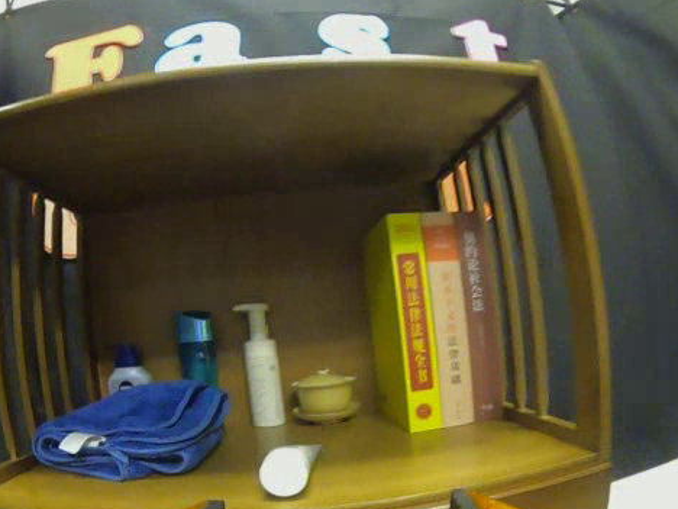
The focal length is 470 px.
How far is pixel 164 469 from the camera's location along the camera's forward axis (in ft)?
1.405

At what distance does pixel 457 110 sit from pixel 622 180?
1.311 m

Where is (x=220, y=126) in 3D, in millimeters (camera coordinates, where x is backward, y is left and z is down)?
(-535, 138, -177)

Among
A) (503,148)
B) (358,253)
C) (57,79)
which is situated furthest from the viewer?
(57,79)

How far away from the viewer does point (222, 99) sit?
0.468m

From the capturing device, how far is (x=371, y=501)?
335 mm

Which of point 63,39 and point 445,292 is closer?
point 445,292

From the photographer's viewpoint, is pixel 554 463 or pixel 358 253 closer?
pixel 554 463

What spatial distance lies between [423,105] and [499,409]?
43.5cm

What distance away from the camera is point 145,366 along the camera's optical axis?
2.412 feet

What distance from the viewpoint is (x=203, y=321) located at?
2.295ft

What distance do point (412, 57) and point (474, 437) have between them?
474mm

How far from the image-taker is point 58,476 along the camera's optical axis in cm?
41.6

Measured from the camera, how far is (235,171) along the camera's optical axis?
0.696 metres

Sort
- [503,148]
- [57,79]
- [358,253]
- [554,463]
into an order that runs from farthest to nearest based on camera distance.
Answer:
[57,79]
[358,253]
[503,148]
[554,463]

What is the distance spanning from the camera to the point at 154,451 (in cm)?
42.0

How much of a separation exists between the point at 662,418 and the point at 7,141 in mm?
1805

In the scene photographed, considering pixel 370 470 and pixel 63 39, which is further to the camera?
pixel 63 39

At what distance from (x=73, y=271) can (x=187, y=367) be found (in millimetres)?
280

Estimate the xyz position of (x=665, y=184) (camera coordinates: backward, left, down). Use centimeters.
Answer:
(-134.6, -111.7, -32.0)

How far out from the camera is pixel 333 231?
819 mm

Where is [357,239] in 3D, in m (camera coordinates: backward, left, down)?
(-0.819, -0.031, -0.029)

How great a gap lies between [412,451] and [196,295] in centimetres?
47.4
